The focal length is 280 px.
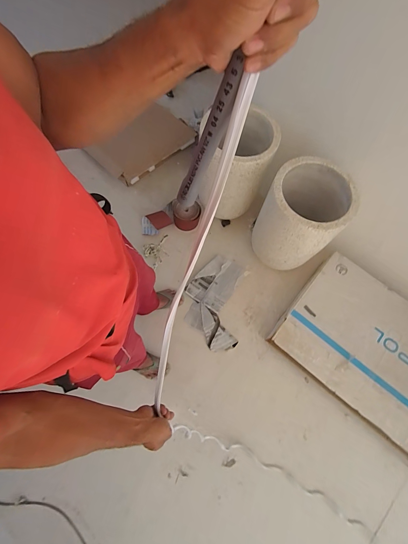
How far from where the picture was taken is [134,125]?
5.211 feet

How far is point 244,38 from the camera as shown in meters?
0.203

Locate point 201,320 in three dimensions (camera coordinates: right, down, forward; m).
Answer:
(-0.011, 0.240, 1.376)

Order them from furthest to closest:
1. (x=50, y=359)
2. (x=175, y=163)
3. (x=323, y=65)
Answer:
(x=175, y=163) > (x=323, y=65) > (x=50, y=359)

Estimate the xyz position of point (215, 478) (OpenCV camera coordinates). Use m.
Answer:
(0.048, 0.876, 1.178)

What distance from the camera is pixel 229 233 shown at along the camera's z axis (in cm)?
155.7

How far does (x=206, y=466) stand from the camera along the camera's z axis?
1.200 meters

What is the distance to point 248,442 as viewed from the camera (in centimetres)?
120.1

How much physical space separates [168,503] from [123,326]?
1.106m

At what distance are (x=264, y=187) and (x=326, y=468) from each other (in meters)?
1.385

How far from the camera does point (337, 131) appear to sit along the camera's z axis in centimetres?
118.3

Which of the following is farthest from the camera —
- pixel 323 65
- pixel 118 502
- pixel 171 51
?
pixel 118 502

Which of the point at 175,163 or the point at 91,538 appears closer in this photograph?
the point at 91,538

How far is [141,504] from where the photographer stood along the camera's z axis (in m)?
1.190

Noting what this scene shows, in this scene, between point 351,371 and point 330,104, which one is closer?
point 330,104

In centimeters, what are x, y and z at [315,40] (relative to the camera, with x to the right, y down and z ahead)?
(38.9, -80.6, 96.6)

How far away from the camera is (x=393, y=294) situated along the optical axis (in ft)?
4.476

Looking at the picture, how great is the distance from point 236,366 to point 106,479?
2.494ft

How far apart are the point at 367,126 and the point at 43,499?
1995mm

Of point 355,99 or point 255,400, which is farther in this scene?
point 255,400

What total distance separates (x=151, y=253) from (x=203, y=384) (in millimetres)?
707

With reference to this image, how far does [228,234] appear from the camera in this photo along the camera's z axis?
155.9cm

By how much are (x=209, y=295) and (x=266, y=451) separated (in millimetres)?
733
